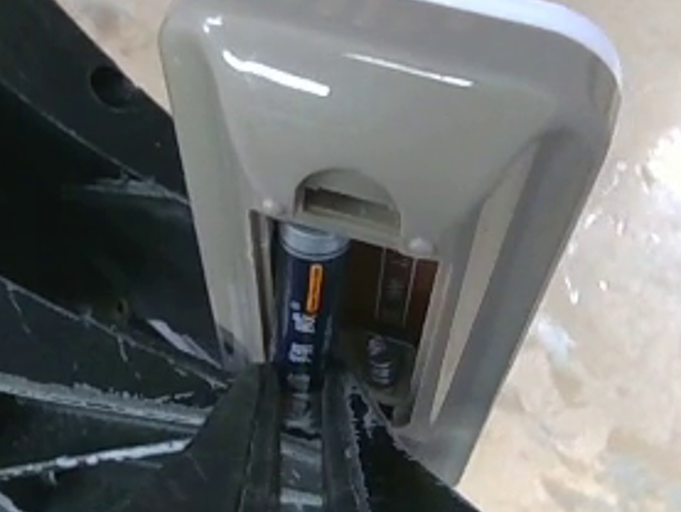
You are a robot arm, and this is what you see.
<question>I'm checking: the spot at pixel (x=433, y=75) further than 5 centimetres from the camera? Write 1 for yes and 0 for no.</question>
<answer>1</answer>
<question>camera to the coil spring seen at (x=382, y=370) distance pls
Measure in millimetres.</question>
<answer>143 millimetres</answer>
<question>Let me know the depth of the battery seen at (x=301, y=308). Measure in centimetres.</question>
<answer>12.5 centimetres</answer>
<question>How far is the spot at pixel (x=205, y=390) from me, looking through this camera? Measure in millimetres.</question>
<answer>153 millimetres</answer>
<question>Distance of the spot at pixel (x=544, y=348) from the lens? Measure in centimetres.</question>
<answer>30.4 centimetres</answer>
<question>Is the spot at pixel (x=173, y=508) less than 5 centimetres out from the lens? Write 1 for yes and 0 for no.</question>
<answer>0</answer>
